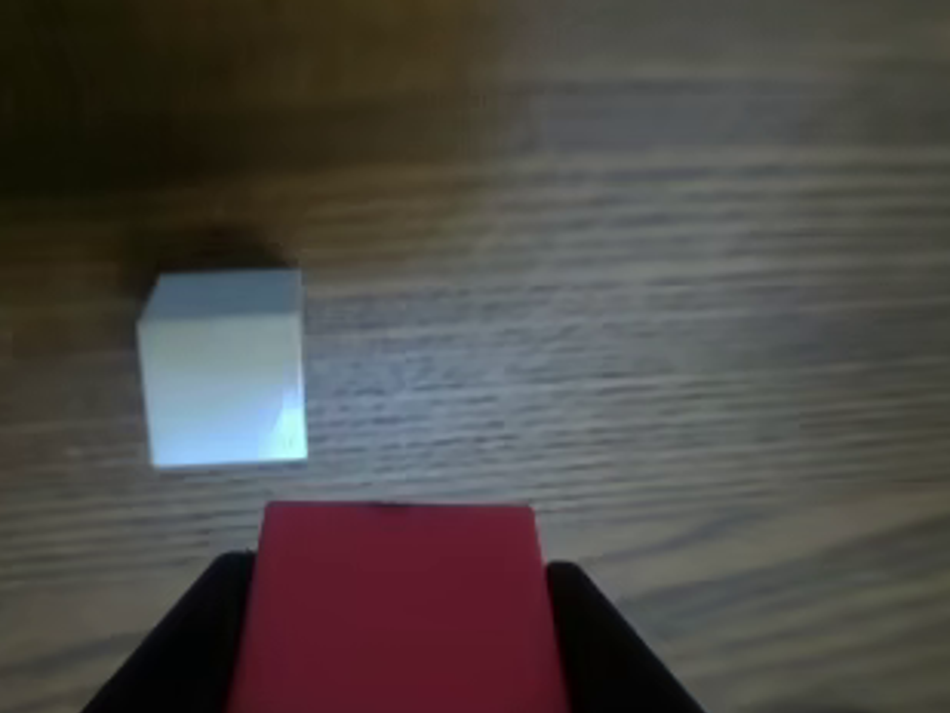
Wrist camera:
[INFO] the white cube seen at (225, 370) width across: 2.6 cm
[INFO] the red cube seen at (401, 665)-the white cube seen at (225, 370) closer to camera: the red cube
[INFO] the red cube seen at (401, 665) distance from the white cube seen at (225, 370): 8.8 cm
